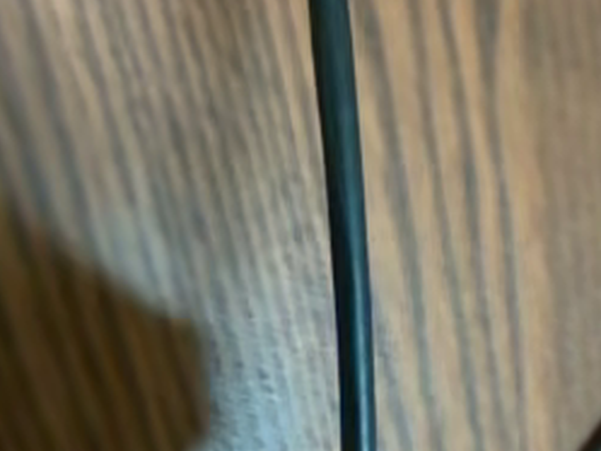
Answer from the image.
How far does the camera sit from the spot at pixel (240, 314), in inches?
About 4.4 inches from the camera.
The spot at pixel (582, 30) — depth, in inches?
Looks like 5.3 inches.
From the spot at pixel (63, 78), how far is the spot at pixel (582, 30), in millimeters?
They're about 88 millimeters apart.
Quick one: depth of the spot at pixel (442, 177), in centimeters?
The camera is 12.5 centimeters from the spot at pixel (442, 177).
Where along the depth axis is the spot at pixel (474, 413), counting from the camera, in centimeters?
Depth: 13.6 centimeters.
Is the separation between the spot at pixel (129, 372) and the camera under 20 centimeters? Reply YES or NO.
YES
